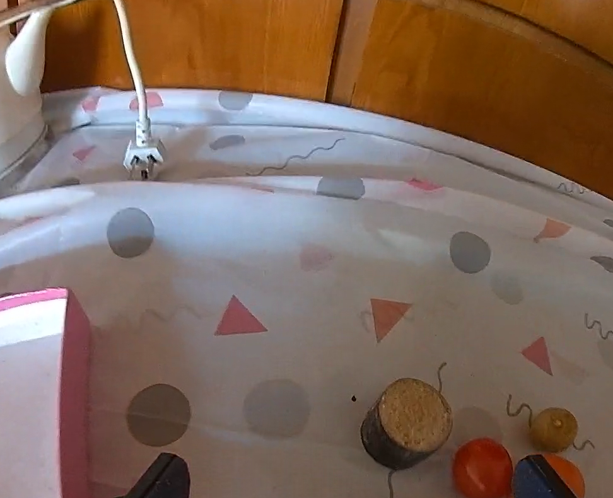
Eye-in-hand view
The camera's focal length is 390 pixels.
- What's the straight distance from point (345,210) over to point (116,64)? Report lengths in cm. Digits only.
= 30
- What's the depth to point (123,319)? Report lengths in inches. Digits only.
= 8
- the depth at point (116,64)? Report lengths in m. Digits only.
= 0.34
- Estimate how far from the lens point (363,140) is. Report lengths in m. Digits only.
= 0.33
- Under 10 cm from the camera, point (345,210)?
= no
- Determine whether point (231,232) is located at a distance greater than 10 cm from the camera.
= yes
